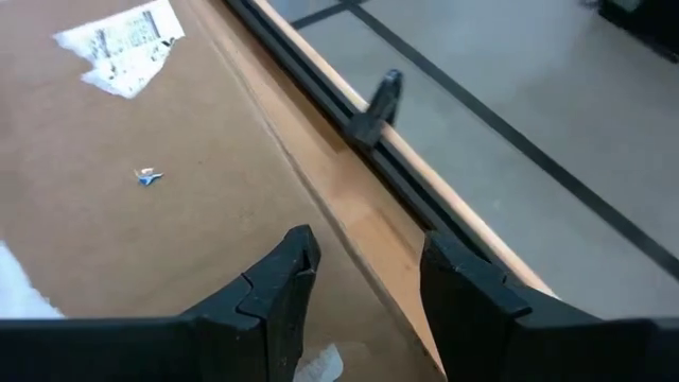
(1) i need the depth for the spot at column 604, row 57
Answer in metres.
Solution: about 1.49m
(2) The spot at column 612, row 242 is how far from the camera, in metres?
Solution: about 1.12m
(3) What is the depth value of the spot at column 441, row 57, in metres?
Solution: about 1.47m
(4) The spot at column 278, row 264 and the spot at column 569, row 177: which one is nearer to the camera?
Solution: the spot at column 278, row 264
(5) So how far away from us is the spot at column 553, row 165 in this picture, in metres?
Solution: about 1.23m
(6) what is distance of the spot at column 656, row 197 to the camera
Answer in metres.
Solution: about 1.17m
